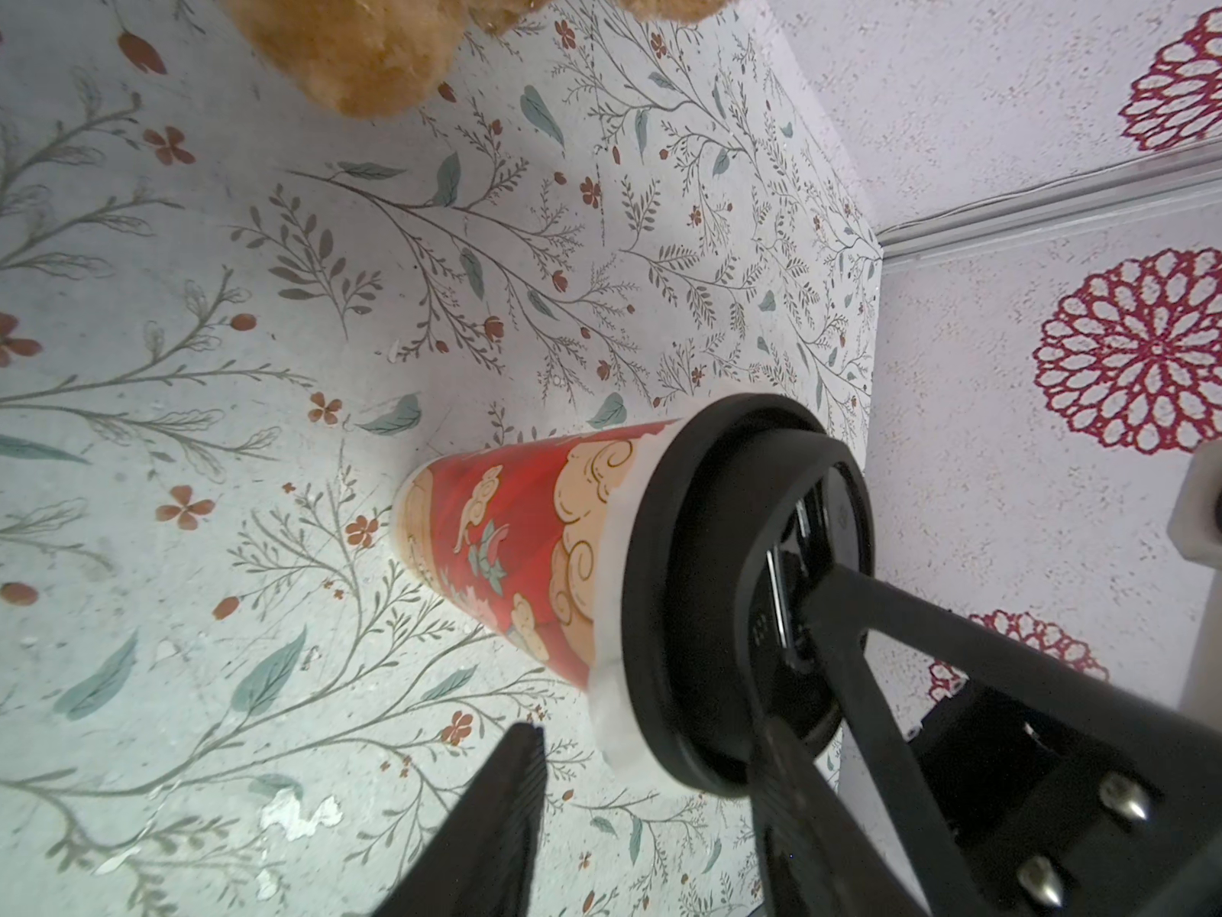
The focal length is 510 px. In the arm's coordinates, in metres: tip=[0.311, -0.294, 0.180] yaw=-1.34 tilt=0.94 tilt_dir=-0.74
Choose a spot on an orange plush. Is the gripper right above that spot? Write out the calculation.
Orange plush: pixel (366, 55)
Spot straight below the gripper: (339, 589)
Offset right in the picture ≈ -0.010 m, after correcting for the viewing angle (in raw pixels, the point is right of the landing spot)
Offset up in the picture ≈ 0.171 m
Picture right, in the arm's axes = (cos(yaw), sin(yaw)) = (cos(-1.34), sin(-1.34)) = (0.229, -0.973)
Picture up, in the arm's axes = (-sin(yaw), cos(yaw)) = (0.973, 0.229)
Move = offset right * picture right + offset up * picture up = -0.010 * (0.229, -0.973) + 0.171 * (0.973, 0.229) = (0.164, 0.049) m
Target = tip + move = (0.311, -0.294) + (0.164, 0.049) = (0.475, -0.245) m
Length of the move = sqrt(0.164^2 + 0.049^2) = 0.171 m
Lined up (within 0.02 m)? 0.171 >= 0.02, so no
